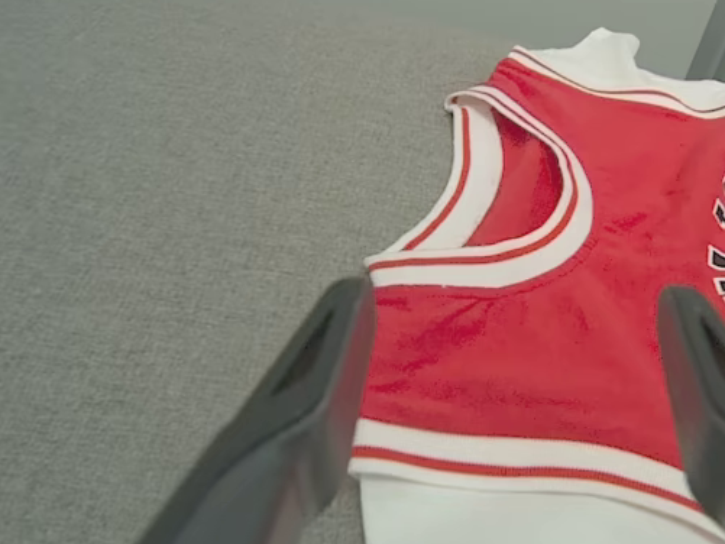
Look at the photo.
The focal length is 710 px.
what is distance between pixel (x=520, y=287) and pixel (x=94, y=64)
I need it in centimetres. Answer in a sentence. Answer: Measured in 3D, the distance from pixel (x=520, y=287) to pixel (x=94, y=64) is 23.4 cm.
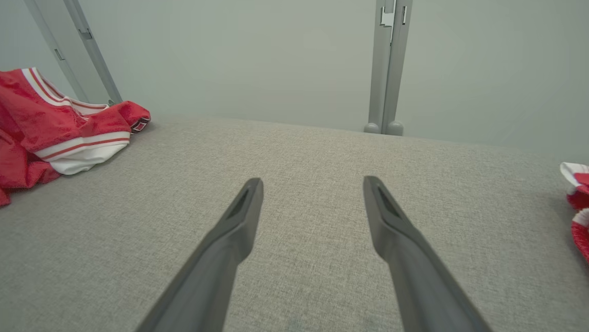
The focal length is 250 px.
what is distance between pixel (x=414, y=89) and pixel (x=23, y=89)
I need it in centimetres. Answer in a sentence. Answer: Measured in 3D, the distance from pixel (x=414, y=89) to pixel (x=23, y=89) is 68.3 cm.
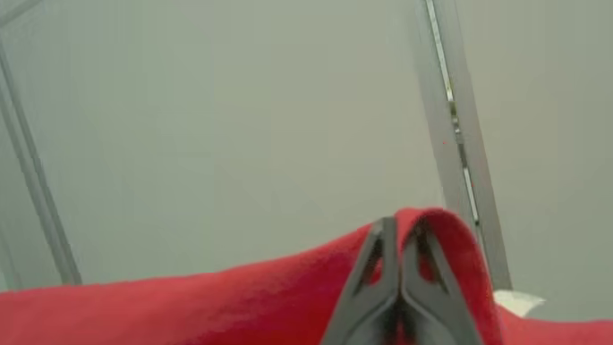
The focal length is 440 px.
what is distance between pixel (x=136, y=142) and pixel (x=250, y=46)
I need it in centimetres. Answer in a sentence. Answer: Measured in 3D, the distance from pixel (x=136, y=142) to pixel (x=250, y=46) is 31.6 cm.
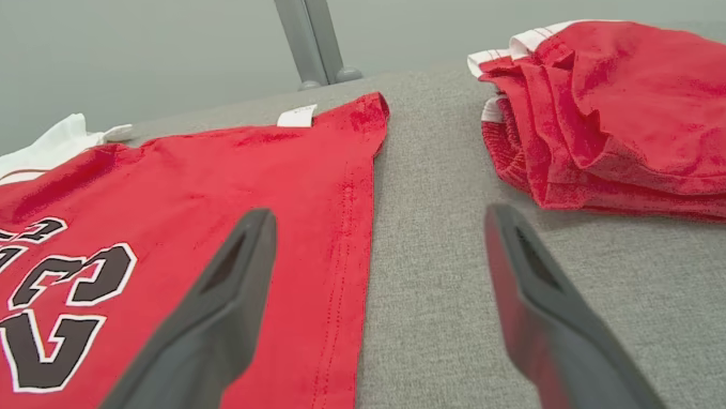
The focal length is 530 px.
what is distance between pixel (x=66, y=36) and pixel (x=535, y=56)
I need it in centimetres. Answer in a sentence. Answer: Measured in 3D, the distance from pixel (x=66, y=36) to pixel (x=535, y=56) is 68.6 cm.
